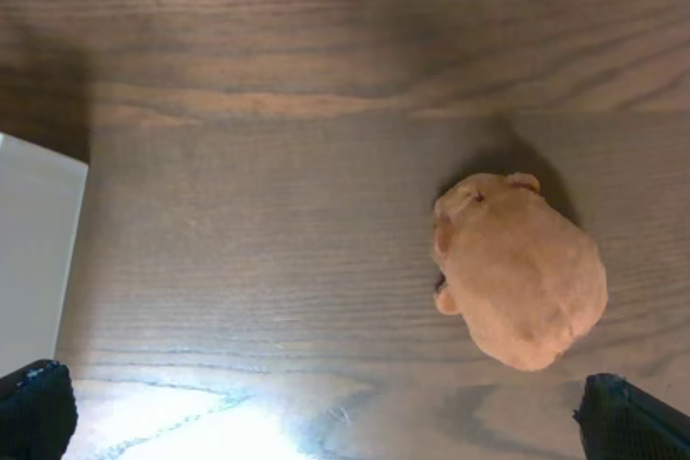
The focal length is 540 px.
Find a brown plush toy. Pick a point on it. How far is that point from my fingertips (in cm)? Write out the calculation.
Where the fingertips would meet: at (320, 411), depth ≈ 9.5 cm
Brown plush toy: at (517, 259), depth ≈ 28.2 cm
Ahead = object depth - fingertip depth = 28.2 - 9.5 = 18.7 cm
Right of the fingertips ≈ 10.2 cm
Down from the fingertips ≈ -1.1 cm
Distance = sqrt(ahead^2 + right^2 + down^2) = sqrt(18.7^2 + 10.2^2 + (-1.1)^2) = 21.3 cm
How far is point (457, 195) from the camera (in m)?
0.318
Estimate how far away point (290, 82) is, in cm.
36.8
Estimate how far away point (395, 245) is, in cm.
36.1
